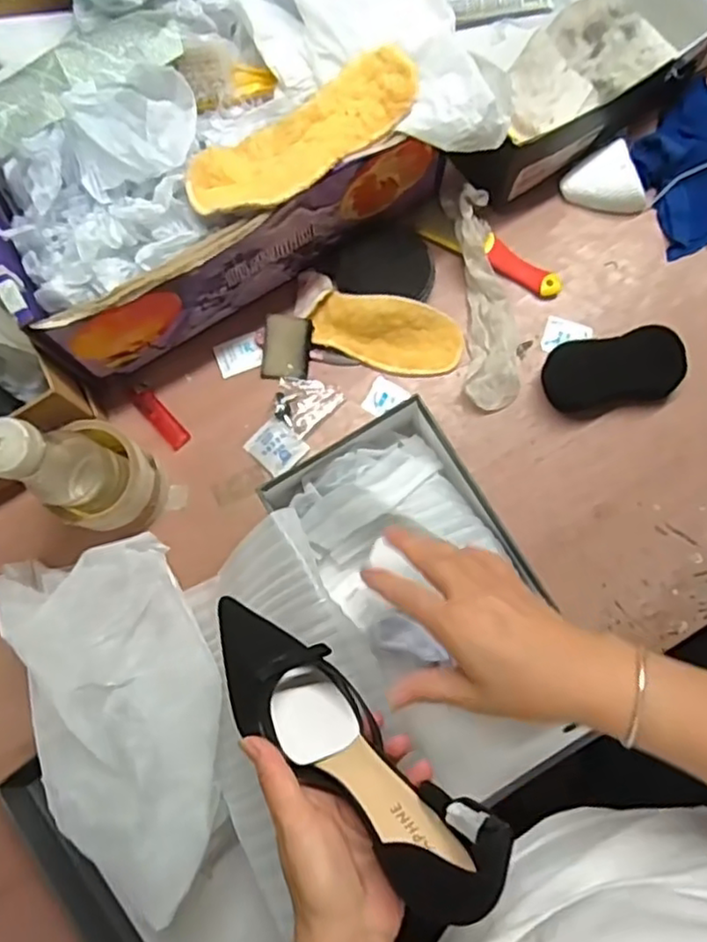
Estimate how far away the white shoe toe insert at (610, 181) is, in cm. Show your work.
Edge pixels: (562, 197), (635, 167)
Real span across the view ≈ 7.8 cm
Span in pixels = √((635 − 562)² + (197 − 167)²) = 79 px
Focal length ≈ 670 px
Depth = focal length × real span / span in pixels = 670 × 7.8 / 79 = 66.2 cm
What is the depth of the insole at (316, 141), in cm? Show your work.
Edge pixels: (192, 207), (418, 71)
Real span across the view ≈ 20.9 cm
Span in pixels = √((418 − 192)² + (207 − 71)²) = 264 px
Depth = focal length × real span / span in pixels = 670 × 20.9 / 264 = 53.0 cm
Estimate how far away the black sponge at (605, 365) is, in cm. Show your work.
Edge pixels: (542, 386), (687, 356)
Real span across the view ≈ 13.7 cm
Span in pixels = √((687 − 542)² + (386 − 356)²) = 148 px
Depth = focal length × real span / span in pixels = 670 × 13.7 / 148 = 62.0 cm
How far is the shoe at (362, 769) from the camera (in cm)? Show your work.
Edge pixels: (227, 596), (475, 924)
Real span across the view ≈ 25.7 cm
Span in pixels = √((475 − 227)² + (924 − 596)²) = 411 px
Depth = focal length × real span / span in pixels = 670 × 25.7 / 411 = 41.9 cm
